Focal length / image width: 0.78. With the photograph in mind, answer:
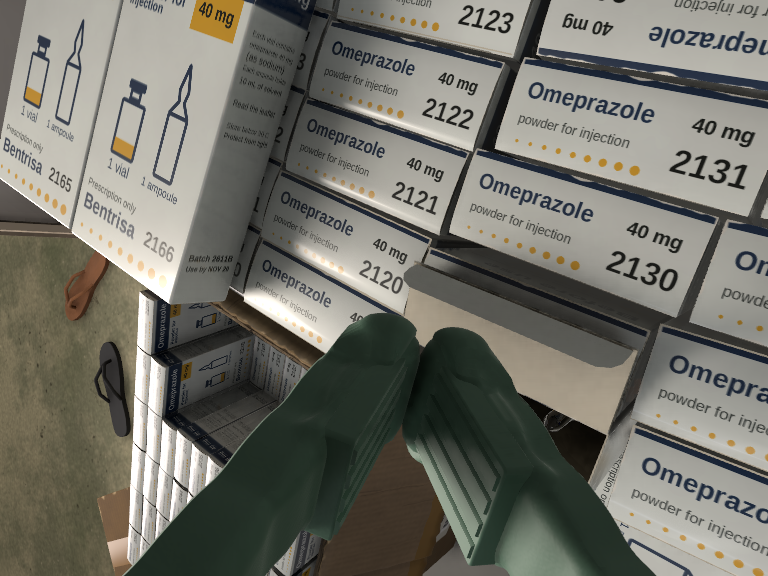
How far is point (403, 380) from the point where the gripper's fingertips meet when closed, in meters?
0.014

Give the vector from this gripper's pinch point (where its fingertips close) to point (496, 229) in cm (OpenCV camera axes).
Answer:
(2.5, -3.5, 3.1)

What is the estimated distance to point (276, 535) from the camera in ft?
0.281

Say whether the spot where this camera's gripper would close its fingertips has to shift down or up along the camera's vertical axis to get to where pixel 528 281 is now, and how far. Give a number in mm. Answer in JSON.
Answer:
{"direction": "up", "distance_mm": 21}

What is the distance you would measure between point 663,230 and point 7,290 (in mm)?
2190

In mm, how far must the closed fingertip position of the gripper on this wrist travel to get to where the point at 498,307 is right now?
33

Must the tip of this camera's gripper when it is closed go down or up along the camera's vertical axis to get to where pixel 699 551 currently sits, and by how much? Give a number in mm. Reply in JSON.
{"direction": "down", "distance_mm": 42}

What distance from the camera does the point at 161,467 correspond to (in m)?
0.667

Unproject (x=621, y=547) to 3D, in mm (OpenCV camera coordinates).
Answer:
(34, 38, 87)

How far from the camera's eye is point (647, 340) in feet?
0.479

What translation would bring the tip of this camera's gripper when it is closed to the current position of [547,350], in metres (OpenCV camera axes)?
(0.036, -0.003, 0.019)

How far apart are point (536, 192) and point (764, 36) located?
59mm

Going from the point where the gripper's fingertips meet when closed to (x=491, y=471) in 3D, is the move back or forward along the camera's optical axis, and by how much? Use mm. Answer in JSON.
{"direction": "back", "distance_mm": 38}

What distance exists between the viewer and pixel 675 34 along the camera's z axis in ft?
0.458

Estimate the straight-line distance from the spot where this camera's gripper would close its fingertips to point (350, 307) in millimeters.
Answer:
61

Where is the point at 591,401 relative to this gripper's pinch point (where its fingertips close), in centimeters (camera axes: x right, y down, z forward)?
(4.6, 0.9, 1.6)

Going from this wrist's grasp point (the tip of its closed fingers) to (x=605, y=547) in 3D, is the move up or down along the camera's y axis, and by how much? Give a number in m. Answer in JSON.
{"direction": "down", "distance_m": 0.018}

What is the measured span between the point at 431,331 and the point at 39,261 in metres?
1.956

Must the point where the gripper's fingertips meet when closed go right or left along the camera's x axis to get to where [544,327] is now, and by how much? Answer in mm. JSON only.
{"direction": "right", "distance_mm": 33}

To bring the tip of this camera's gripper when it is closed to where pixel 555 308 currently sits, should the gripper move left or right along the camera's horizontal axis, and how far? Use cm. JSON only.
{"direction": "right", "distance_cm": 3.9}
